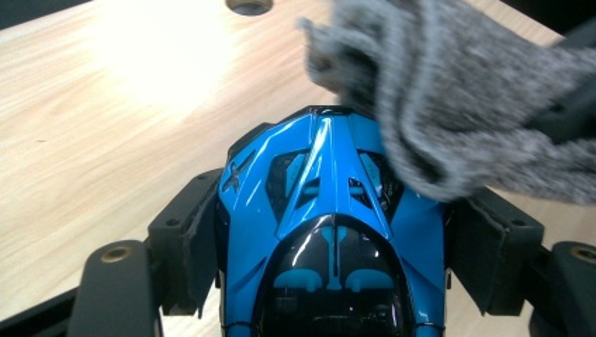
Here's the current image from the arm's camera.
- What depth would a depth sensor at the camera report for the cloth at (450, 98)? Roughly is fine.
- 9 cm.
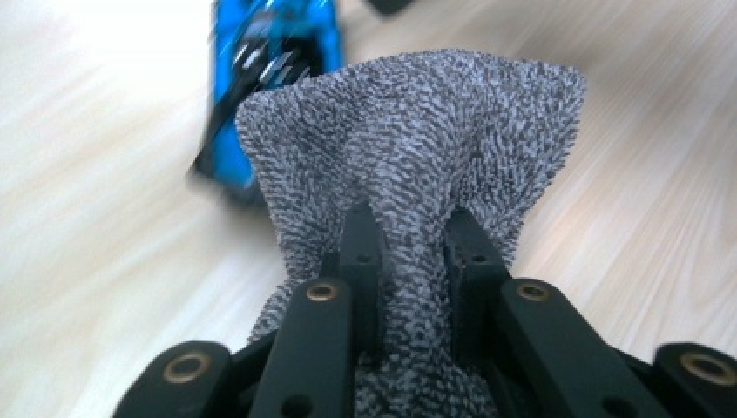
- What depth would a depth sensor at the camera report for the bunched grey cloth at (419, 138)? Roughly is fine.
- 9 cm.
